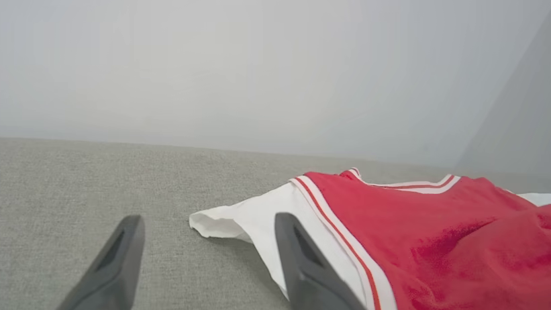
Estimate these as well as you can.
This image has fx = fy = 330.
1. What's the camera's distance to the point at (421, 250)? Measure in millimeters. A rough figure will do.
261 millimeters
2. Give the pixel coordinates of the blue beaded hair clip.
Blue beaded hair clip not visible
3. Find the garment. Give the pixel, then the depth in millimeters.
(457, 259), 243 millimeters
